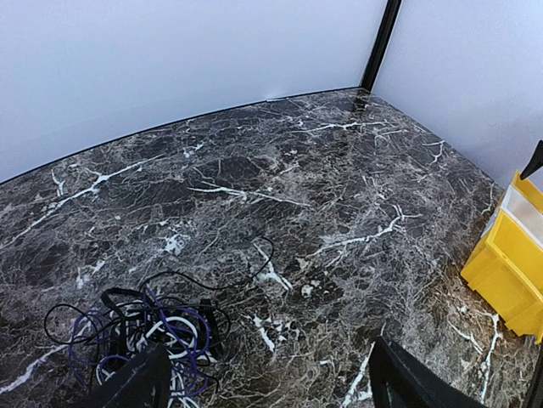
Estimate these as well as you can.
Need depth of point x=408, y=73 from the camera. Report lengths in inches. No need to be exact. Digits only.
29
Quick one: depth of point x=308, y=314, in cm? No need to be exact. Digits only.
29
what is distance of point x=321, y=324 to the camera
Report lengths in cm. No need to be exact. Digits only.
28
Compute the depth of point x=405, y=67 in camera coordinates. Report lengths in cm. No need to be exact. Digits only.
73
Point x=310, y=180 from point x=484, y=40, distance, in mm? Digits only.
629
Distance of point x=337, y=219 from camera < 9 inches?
no
